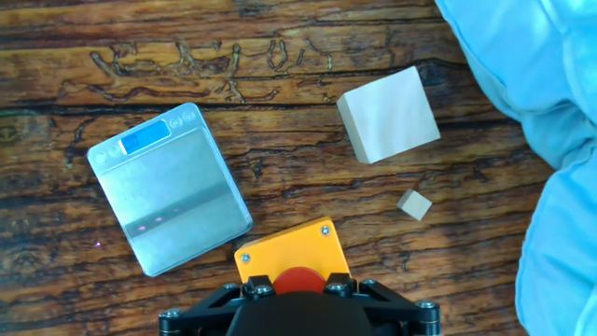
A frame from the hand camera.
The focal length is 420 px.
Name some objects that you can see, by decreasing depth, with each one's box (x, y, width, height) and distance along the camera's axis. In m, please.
1. silver digital scale: [88, 104, 165, 172], 0.376 m
2. small wooden cube: [396, 189, 36, 31], 0.373 m
3. large white cube: [337, 66, 103, 97], 0.328 m
4. light blue cloth: [437, 0, 160, 336], 0.310 m

